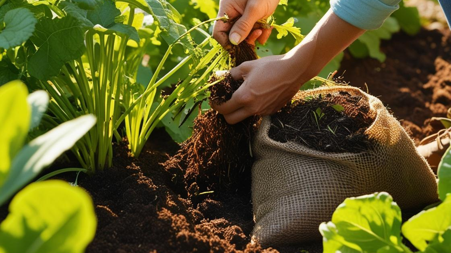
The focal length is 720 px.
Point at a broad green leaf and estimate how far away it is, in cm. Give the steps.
Location: (55, 45)
Opposite edges: (34, 76), (74, 18)
Size in pixels = sqrt((74 - 34)^2 + (76 - 18)^2) = 70 px
Physical size: about 10.1 cm
Depth = focal length * physical size / size in pixels = 720 * 10.1 / 70 = 103.9 cm
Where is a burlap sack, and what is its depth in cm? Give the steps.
Location: (332, 177)
Opposite edges: (252, 199), (417, 152)
Size in pixels = sqrt((417 - 252)^2 + (199 - 152)^2) = 172 px
Physical size: about 26.1 cm
Depth = focal length * physical size / size in pixels = 720 * 26.1 / 172 = 109.3 cm
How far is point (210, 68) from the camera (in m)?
1.185
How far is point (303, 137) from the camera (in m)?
1.120
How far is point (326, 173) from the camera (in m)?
1.084
